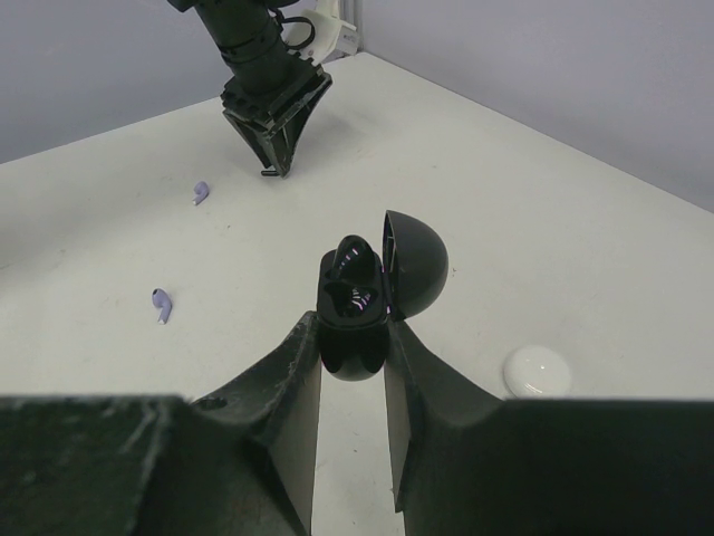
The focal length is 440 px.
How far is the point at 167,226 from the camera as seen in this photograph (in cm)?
45.7

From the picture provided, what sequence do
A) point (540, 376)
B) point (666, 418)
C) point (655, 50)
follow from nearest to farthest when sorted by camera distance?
point (666, 418) → point (540, 376) → point (655, 50)

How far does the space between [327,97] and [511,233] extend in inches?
14.89

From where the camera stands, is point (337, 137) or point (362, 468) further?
point (337, 137)

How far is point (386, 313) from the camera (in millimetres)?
126

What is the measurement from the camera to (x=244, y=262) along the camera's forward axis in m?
0.421

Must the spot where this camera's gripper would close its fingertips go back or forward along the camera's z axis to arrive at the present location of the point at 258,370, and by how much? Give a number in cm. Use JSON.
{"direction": "back", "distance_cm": 5.4}

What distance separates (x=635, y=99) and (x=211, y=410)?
24.00 inches

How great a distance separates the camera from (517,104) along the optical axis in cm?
63.6

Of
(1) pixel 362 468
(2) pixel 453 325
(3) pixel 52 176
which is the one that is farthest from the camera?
(3) pixel 52 176

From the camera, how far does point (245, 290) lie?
0.396 metres

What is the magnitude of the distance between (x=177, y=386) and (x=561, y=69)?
58.4 centimetres

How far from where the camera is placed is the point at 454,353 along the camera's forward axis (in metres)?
0.352

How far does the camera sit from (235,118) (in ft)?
1.490

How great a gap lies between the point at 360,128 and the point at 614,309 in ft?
1.277

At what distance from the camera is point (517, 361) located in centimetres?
33.2

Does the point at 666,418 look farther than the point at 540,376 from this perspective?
No

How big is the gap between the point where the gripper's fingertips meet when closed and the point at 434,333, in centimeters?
22.8

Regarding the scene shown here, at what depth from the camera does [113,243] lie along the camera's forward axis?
0.437 m

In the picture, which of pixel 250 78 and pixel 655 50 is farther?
pixel 655 50

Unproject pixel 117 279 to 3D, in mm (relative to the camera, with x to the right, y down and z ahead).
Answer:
(-226, 8, 405)

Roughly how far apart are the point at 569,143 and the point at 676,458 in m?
0.658

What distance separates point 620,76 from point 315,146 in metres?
0.381

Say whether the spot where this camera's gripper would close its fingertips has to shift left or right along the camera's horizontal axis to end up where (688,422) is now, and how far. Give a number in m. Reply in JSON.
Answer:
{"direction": "right", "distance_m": 0.027}

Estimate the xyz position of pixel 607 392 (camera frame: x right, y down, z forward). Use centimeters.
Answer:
(19.0, 9.3, 32.8)

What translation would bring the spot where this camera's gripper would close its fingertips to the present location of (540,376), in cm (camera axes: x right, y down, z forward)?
(13.5, 6.0, 16.8)

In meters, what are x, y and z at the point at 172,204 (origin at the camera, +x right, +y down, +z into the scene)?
(-0.208, -0.074, 0.483)
